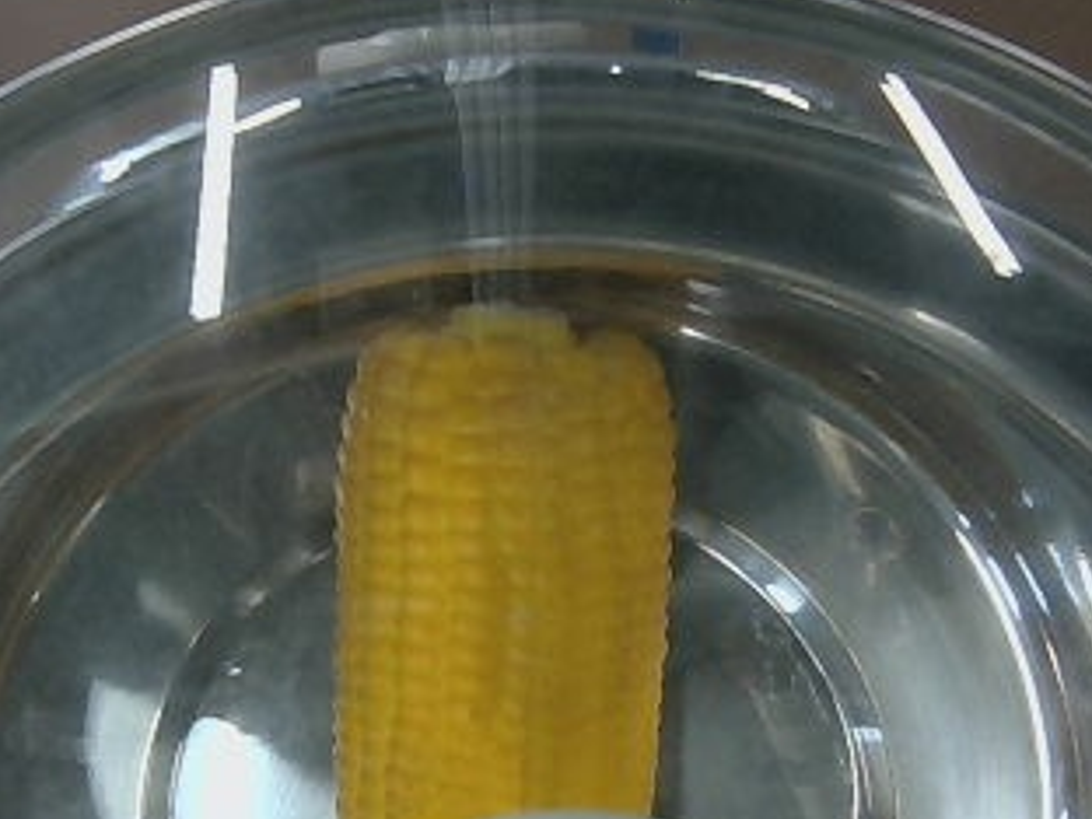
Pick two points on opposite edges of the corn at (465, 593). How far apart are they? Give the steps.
True span ~ 4.9 cm
Edges: (341, 593), (666, 593)
Span in the image = 666 - 341 = 325 px
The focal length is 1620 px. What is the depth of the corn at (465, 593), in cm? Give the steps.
Distance from the camera = focal length * true span / span in the image = 1620 * 4.9 / 325 = 24.4 cm
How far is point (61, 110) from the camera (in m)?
0.19
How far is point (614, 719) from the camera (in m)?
0.24
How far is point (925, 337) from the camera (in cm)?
21.5
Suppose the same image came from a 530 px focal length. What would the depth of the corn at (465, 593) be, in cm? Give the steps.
Distance from the camera = focal length * true span / span in the image = 530 * 4.9 / 325 = 8.0 cm
